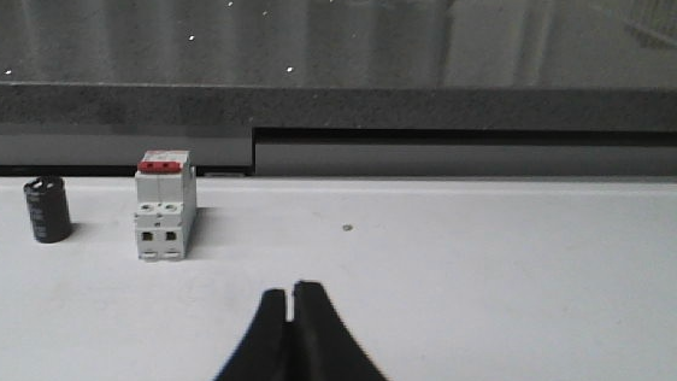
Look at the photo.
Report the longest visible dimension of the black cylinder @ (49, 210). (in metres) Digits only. 0.054
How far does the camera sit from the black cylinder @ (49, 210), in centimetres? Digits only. 46.8
